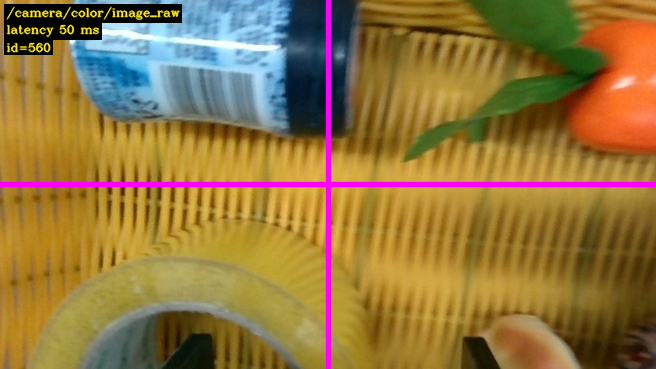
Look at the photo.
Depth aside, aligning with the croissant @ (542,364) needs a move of 2.9 inches to the right and 0.1 inches down.
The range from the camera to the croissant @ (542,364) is 6.3 inches.
